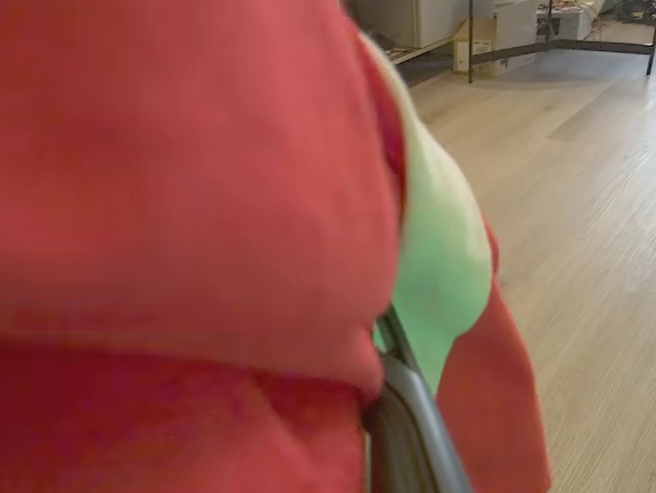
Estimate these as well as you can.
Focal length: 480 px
Prompt: Is pixel <569, 317> or is pixel <530, 255> the farther one from the camera? Tell me briefly.
Response: Probably pixel <530, 255>.

Prompt: What's the depth of pixel <488, 8> in this frame (m)? Tell me briefly.
Response: Estimated at 1.99 m.

Prompt: Does pixel <562, 52> fall at a range of less than 4.4 m from the camera? True or false?
Response: true

Prompt: Please report the distance between the lens and pixel <443, 17>. Answer in m. Tell me briefly.
Response: About 2.05 m from the camera.

Prompt: What is the depth value of pixel <508, 46> (m)? Tell me briefly.
Response: Roughly 2.07 m from the viewpoint.

Prompt: i need the depth for pixel <379, 22>
Answer in m. Answer in a sentence.
Response: The camera is 2.10 m from pixel <379, 22>.

